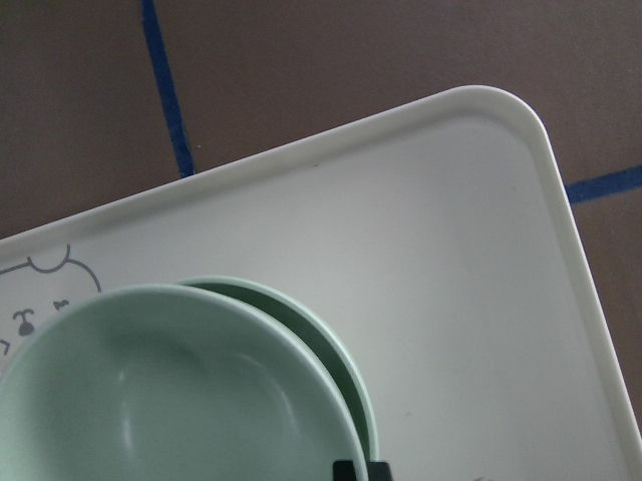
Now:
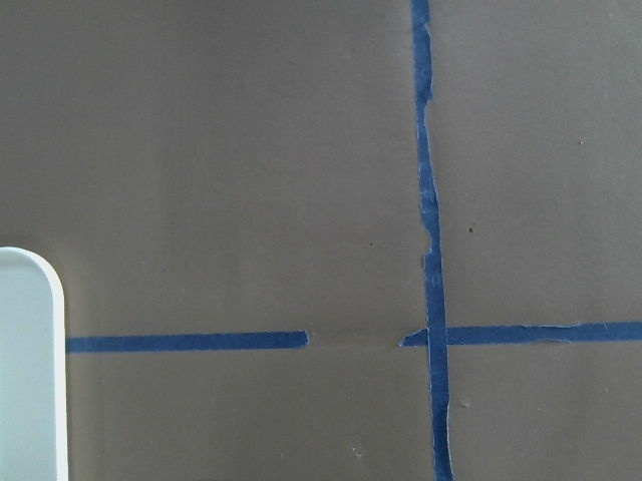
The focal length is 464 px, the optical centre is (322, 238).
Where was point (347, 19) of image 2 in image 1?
out of view
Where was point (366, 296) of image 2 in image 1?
out of view
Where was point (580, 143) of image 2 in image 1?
out of view
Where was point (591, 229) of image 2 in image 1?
out of view
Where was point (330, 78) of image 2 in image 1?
out of view
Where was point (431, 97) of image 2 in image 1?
out of view
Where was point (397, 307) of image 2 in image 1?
out of view
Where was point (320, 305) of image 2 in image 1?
out of view
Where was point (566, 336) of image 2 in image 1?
out of view
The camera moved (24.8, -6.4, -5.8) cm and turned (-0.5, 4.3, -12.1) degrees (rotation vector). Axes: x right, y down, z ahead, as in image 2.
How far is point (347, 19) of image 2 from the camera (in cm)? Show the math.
Same point in image 1: out of view, so can't triangulate
Depth ≈ 27.2 cm
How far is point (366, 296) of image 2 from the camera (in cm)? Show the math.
Same point in image 1: out of view, so can't triangulate
Depth ≈ 26.1 cm
